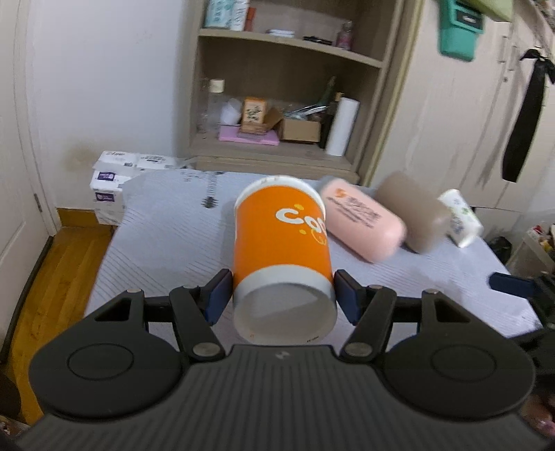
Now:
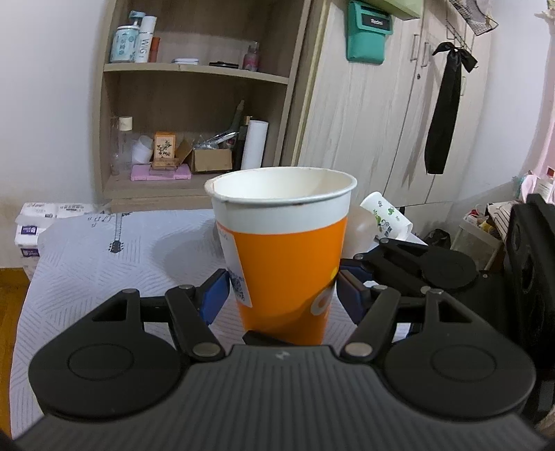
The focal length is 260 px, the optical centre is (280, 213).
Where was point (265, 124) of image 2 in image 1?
[356, 103]
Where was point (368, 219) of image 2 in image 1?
[443, 214]
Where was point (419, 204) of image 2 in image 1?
[489, 207]
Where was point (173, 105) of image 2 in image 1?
[265, 72]
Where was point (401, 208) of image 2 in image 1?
[473, 209]
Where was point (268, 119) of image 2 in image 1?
[359, 99]
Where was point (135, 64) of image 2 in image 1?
[230, 32]
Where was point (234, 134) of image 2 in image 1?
[324, 108]
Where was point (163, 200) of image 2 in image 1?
[249, 162]
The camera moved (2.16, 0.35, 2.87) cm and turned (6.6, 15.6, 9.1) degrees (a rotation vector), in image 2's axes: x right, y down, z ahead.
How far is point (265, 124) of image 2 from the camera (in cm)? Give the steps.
In image 1: (356, 103)
Lens distortion: too large to triangulate
Depth: about 72.2 cm
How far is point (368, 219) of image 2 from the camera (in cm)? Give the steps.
In image 1: (443, 214)
Lens distortion: too large to triangulate
Depth: about 31.0 cm
